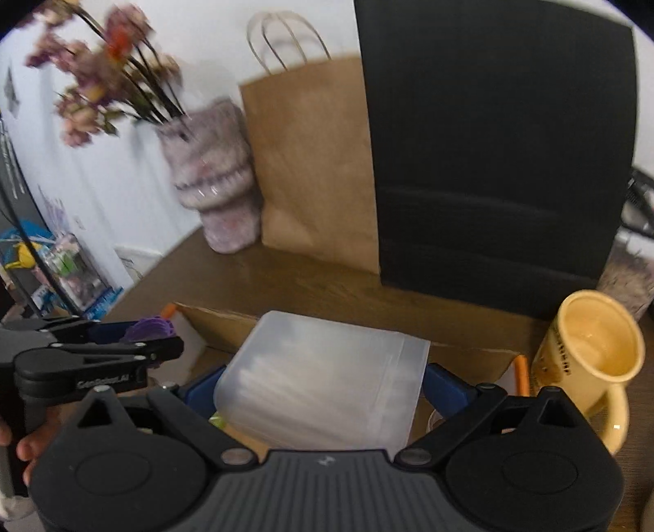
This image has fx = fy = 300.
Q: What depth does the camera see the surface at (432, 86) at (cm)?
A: 20
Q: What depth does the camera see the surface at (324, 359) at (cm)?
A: 12
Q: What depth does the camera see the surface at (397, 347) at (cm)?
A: 12
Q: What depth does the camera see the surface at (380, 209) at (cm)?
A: 31
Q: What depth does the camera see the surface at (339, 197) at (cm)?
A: 35
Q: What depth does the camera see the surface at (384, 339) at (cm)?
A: 13
